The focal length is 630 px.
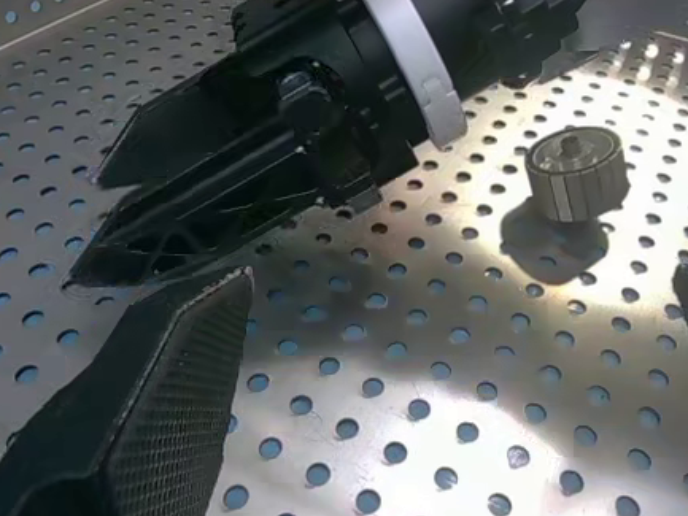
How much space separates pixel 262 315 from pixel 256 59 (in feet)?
0.261

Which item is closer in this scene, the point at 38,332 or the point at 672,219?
the point at 38,332

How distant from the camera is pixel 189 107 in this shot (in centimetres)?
20.2

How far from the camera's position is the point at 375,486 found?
0.163 meters

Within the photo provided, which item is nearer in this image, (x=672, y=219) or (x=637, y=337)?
(x=637, y=337)

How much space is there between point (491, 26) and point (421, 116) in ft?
0.100

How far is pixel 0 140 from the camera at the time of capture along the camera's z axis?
0.270 meters

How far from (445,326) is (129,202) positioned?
0.331ft

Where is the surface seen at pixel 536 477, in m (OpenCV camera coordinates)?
(0.051, 0.058, 0.163)

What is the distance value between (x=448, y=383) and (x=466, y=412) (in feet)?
0.033

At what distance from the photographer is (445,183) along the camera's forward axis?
0.812 feet

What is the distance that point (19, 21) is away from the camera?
0.321m

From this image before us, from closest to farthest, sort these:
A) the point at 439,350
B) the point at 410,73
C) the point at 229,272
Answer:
the point at 229,272 → the point at 410,73 → the point at 439,350

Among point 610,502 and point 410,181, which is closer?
point 610,502

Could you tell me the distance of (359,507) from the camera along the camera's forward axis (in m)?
0.160

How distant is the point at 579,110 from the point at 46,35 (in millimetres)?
271

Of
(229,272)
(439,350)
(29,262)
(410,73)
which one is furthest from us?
(29,262)

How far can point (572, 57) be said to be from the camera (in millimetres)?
182

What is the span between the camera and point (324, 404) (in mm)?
180

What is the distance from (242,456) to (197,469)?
3.56 inches

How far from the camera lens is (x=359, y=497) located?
16.1 centimetres

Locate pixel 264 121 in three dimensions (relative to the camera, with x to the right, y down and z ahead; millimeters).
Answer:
(-21, -36, 166)

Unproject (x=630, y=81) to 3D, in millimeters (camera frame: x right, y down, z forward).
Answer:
(146, -90, 304)
